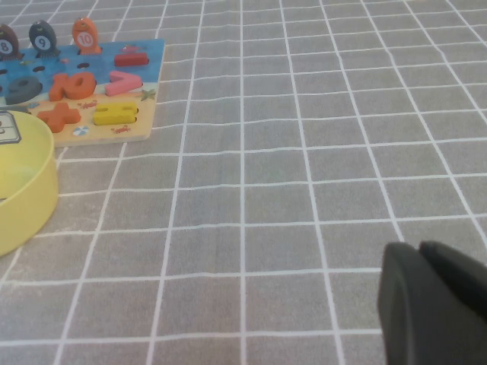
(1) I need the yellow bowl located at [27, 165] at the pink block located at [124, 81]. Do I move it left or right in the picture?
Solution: right
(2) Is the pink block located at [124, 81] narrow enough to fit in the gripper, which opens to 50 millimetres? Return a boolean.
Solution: true
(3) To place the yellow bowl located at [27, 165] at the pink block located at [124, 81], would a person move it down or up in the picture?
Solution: up
